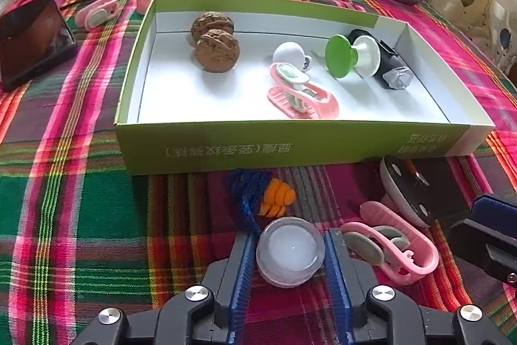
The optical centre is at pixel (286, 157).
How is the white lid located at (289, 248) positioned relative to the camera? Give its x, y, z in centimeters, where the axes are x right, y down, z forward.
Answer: 0.0, 3.4, 11.3
